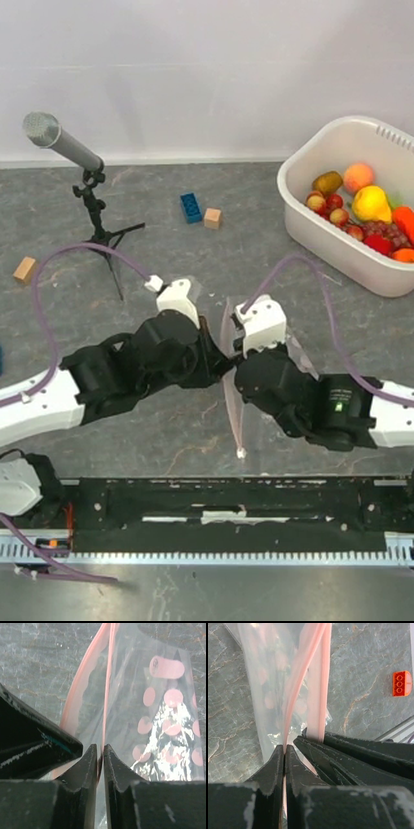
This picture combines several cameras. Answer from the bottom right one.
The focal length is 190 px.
**Question:** How far is the orange brick @ (402, 683) from where the picture was taken? No need to be exact.
**Answer:** About 48 centimeters.

**Question:** Roughly how long would you say the orange brick @ (402, 683) is? No need to be exact.
**Answer:** Estimated 6 centimeters.

